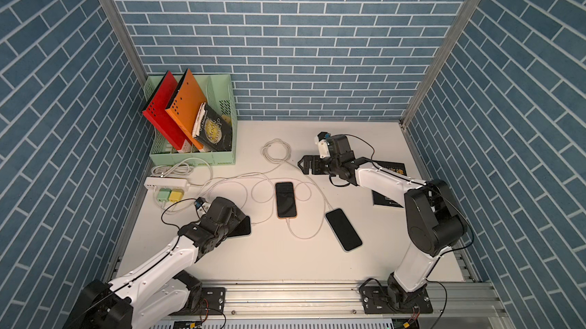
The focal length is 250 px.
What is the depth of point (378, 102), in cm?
119.3
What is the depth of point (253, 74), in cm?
106.3
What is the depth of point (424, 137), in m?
1.136
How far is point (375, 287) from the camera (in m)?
0.773
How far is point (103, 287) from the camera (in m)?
0.432
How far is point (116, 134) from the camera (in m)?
0.902
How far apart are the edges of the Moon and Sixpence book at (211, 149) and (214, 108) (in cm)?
16.7
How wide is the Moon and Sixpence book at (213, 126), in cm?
18.9
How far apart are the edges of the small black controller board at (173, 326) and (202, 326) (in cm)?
8.6
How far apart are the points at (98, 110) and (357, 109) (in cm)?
104.7
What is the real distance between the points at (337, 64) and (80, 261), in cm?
109.2
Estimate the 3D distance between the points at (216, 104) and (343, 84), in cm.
57.1
